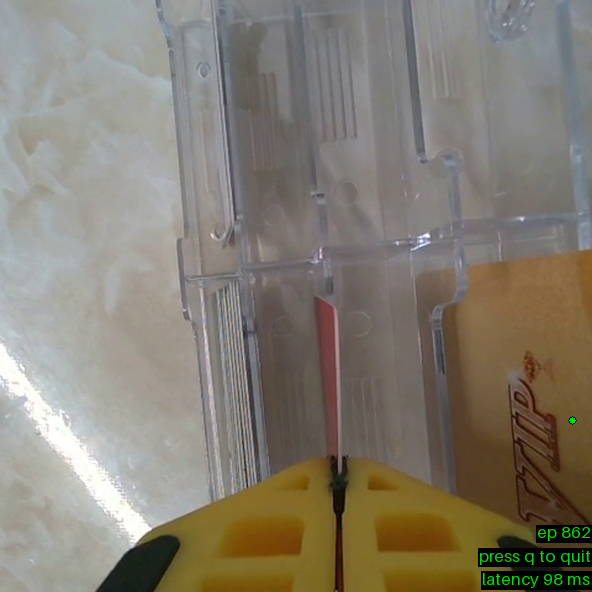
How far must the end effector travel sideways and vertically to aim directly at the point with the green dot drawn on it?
Right 4.0 centimeters and up 1.8 centimeters.

